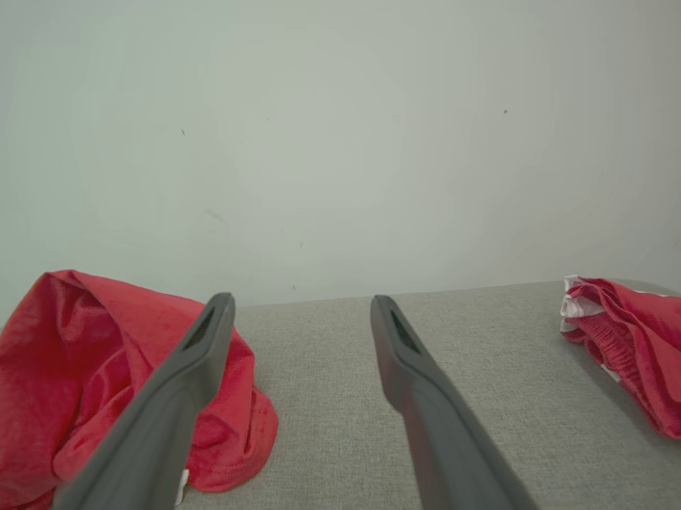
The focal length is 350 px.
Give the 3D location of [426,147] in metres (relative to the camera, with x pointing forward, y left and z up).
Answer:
(0.627, -0.145, 0.182)

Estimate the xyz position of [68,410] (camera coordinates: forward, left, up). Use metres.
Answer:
(0.186, 0.163, -0.093)

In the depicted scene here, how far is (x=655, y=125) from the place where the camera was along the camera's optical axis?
602 millimetres

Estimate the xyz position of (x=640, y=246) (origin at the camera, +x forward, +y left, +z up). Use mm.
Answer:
(663, -536, 15)

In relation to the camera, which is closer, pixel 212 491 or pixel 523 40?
pixel 212 491

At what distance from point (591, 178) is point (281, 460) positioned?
2.201 ft

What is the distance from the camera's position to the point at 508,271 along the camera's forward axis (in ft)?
2.252

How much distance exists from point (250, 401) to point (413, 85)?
0.557 meters

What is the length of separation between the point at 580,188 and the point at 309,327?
1.793 ft

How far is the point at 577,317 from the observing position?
300 millimetres

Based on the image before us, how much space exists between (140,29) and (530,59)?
0.644 metres

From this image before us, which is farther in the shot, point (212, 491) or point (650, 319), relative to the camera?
point (650, 319)

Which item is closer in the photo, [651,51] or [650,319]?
[650,319]

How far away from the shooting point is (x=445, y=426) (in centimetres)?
6.9

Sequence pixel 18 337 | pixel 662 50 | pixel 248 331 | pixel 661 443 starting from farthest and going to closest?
1. pixel 662 50
2. pixel 248 331
3. pixel 661 443
4. pixel 18 337

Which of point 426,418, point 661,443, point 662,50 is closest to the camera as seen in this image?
point 426,418

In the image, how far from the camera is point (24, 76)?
0.614 metres

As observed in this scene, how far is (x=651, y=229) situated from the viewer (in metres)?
0.653

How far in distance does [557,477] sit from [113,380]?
0.267 metres

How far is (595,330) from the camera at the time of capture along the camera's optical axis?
278 millimetres

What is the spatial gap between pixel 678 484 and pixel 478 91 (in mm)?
567

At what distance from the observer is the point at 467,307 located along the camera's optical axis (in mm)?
381

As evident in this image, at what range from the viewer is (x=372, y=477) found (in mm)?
203
